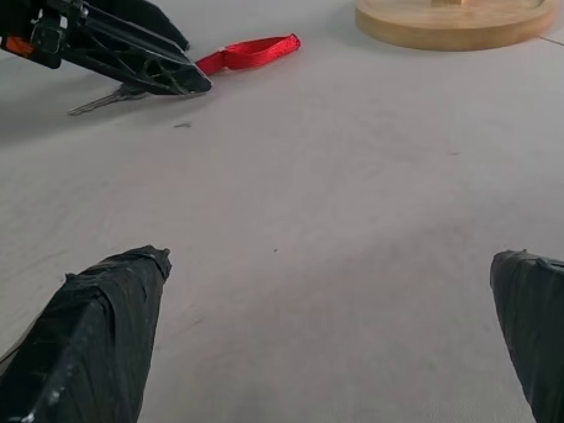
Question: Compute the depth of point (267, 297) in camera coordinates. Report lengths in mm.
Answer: The depth is 154 mm.

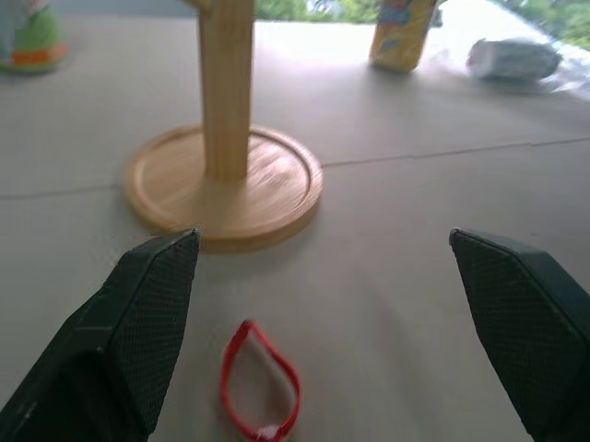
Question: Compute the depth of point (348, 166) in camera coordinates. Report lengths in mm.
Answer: The depth is 289 mm.

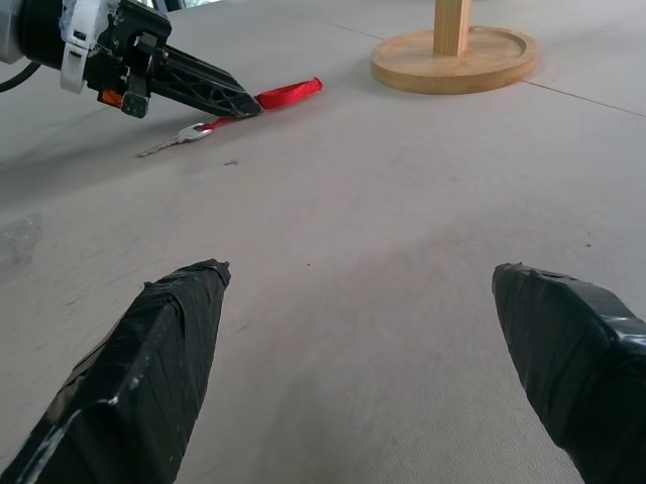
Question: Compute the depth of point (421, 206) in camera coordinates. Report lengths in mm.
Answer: The depth is 190 mm.

